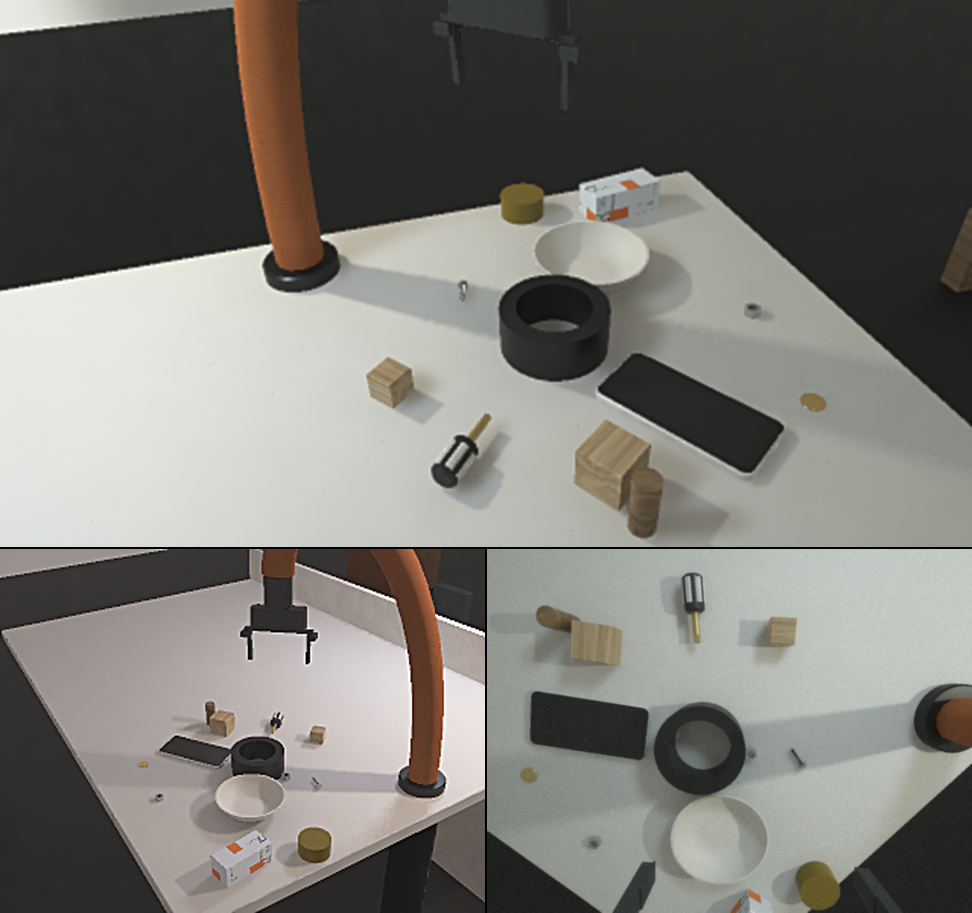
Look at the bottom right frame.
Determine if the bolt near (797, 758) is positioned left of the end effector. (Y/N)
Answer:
N.
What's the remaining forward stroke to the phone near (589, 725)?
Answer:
23.7 centimetres.
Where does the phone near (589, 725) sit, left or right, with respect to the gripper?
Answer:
Left.
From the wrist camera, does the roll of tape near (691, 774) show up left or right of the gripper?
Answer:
Left.
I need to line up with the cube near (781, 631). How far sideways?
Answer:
Right by 4.2 centimetres.
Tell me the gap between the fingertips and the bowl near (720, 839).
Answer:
28.7 centimetres.
